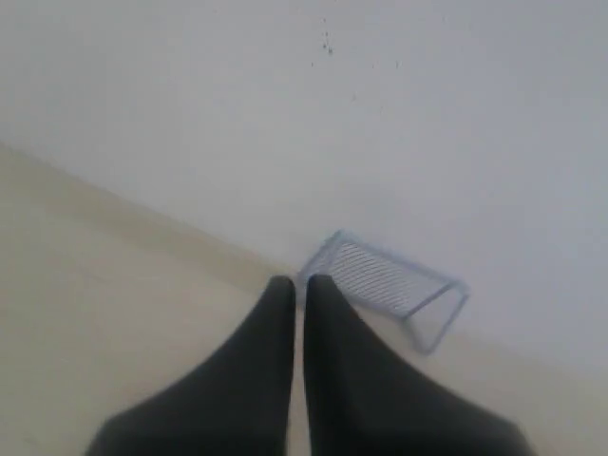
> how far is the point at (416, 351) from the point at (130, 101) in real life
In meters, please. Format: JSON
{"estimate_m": 0.521}
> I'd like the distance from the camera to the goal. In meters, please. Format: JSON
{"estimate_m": 0.741}
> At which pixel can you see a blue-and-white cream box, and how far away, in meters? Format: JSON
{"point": null, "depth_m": null}
